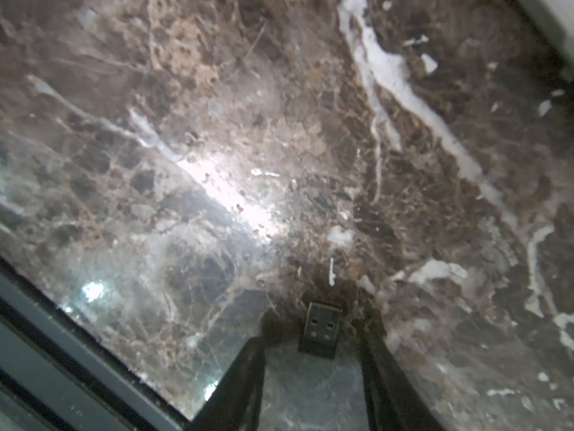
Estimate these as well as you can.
Tell me the distance from the viewpoint to the desk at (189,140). No need to be exact. -> 9 cm
If you measured the receiver with a tape, what would you get along its longest side? No need to be exact. -> 2 cm
Check whether the width of the receiver is under 3 cm. (yes/no) -> yes
